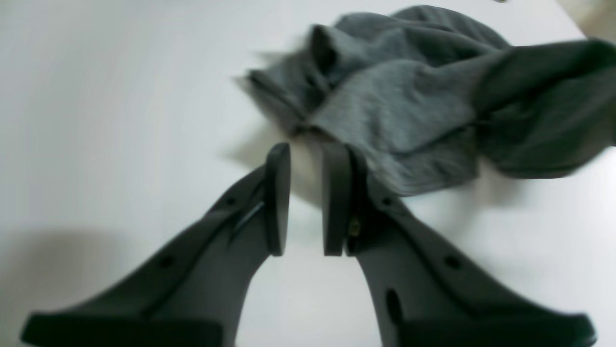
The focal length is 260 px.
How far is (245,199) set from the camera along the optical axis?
8.4 cm

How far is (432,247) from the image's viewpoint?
0.065 metres

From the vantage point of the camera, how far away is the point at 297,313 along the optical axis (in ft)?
0.661

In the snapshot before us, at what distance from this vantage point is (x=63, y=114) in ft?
0.738

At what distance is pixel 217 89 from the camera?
26.5 centimetres

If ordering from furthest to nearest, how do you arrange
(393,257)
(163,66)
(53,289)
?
(163,66) → (53,289) → (393,257)

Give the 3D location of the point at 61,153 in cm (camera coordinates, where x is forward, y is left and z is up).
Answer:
(21.2, 20.8, 1.9)

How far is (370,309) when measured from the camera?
0.211 metres

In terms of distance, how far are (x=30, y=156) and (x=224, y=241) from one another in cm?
24.7

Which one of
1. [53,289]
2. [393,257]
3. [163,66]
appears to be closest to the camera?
[393,257]

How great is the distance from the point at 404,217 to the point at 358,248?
28 mm

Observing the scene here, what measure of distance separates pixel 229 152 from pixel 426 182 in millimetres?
196

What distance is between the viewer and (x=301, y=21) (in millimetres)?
326

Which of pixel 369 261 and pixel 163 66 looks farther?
pixel 163 66

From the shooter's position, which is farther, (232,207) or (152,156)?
(152,156)

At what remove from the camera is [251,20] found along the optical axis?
31.0 centimetres

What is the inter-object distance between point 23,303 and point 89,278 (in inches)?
1.61

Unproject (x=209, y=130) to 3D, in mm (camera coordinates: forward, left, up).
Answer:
(246, 98, 43)

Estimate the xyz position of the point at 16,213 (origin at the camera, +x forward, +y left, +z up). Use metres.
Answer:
(0.190, 0.222, -0.028)

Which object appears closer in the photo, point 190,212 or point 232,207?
point 232,207

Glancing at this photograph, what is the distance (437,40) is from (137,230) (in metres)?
0.382

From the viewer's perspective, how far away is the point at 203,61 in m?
0.275

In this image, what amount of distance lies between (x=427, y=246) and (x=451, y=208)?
0.746 ft
